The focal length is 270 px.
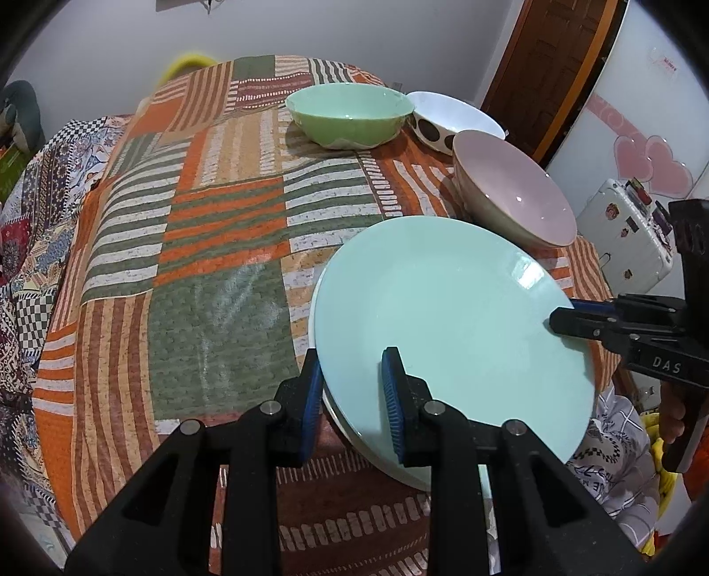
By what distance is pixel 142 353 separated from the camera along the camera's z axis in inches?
5.77

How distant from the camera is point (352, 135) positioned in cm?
23.9

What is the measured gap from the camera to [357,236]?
0.484ft

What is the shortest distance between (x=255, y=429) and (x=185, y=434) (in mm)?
23

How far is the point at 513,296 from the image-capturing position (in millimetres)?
156

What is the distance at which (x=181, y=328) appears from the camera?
16.1 cm

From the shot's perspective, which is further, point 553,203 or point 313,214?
point 553,203

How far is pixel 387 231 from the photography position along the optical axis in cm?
15.5

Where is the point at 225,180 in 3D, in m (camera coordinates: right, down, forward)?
(-0.133, -0.109, 0.243)

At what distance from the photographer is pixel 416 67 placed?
1366mm

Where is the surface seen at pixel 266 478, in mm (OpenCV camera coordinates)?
(-21, 45, 50)

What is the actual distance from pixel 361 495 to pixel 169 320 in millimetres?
169

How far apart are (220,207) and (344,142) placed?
139mm

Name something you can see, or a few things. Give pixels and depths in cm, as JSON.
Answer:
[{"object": "worktop", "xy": [221, 265], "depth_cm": 18.8}, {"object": "green plate", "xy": [451, 319], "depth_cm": 14.3}]

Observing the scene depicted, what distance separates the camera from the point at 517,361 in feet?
0.437

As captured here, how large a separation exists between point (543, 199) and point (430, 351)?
25.5 cm

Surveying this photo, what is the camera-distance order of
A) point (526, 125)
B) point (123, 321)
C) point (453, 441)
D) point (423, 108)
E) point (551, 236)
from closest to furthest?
point (453, 441) < point (123, 321) < point (551, 236) < point (423, 108) < point (526, 125)

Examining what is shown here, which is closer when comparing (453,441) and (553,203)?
(453,441)
